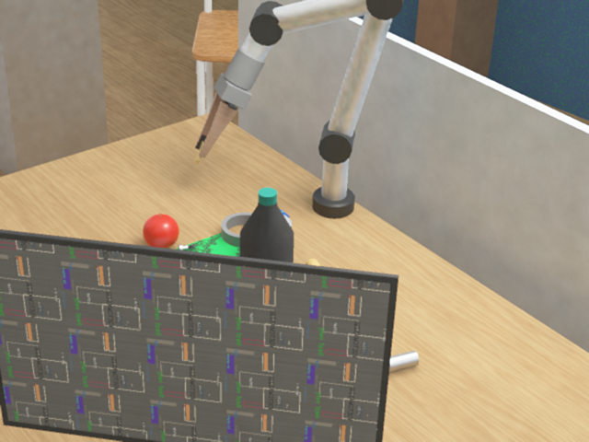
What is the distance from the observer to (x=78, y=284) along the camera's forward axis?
4.359 ft

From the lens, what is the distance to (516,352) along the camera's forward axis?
1.837 meters

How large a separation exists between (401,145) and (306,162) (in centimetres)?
35.9

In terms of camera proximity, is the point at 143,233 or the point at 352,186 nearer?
the point at 143,233

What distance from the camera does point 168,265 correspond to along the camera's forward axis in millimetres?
1290

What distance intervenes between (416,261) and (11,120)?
195.2 centimetres

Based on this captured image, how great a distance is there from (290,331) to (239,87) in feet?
3.006

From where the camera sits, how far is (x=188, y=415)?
1417mm

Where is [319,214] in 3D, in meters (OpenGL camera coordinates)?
(0.053, 0.014, -2.192)

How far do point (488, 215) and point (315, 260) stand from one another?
350 mm

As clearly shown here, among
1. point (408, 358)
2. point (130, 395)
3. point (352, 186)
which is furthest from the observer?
point (352, 186)

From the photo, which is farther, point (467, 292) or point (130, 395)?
point (467, 292)

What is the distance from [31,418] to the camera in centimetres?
146.8

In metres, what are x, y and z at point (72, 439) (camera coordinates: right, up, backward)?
(-0.343, -0.337, -1.626)

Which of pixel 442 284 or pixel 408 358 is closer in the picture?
pixel 408 358

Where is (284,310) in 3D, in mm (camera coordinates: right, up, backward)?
(-12, -111, -1298)

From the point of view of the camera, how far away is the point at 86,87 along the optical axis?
3.686 meters

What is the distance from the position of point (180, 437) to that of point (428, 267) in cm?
76.5

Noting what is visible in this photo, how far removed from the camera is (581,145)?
5.946ft

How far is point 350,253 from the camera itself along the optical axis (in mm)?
2083

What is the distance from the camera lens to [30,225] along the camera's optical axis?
7.013ft

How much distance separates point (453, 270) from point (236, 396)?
2.543 ft

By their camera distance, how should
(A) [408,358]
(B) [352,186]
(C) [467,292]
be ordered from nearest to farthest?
(A) [408,358] → (C) [467,292] → (B) [352,186]
